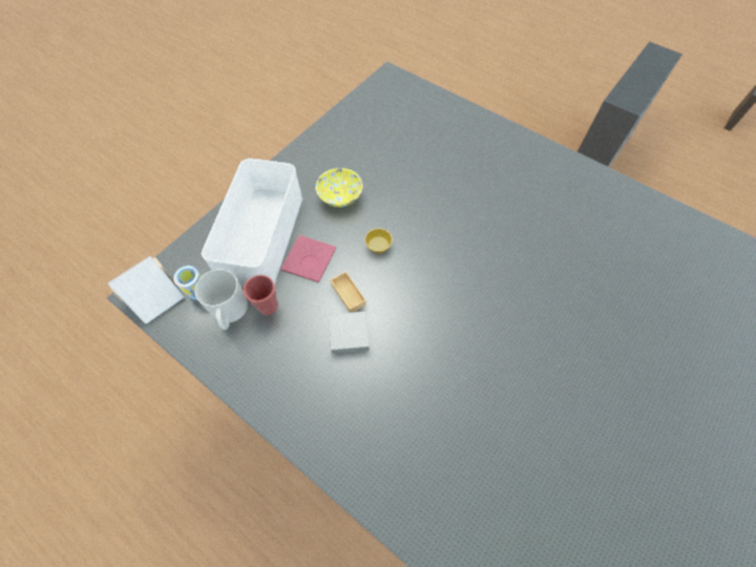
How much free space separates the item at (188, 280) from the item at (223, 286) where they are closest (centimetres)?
2.2 centimeters.
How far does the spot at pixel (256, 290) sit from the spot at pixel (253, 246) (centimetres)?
16.4 centimeters.
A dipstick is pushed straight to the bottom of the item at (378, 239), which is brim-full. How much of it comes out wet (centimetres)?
2.5 centimeters.
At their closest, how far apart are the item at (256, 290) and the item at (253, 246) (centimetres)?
0.8 centimeters.
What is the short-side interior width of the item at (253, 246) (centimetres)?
14.0 centimeters.
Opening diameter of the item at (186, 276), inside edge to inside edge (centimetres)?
4.5 centimeters.
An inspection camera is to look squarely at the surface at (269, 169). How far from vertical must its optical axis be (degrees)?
90 deg.
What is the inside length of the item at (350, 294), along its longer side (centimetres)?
9.0 centimeters.
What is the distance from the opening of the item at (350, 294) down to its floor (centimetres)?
2.5 centimeters.
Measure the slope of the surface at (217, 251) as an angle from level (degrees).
90 deg.
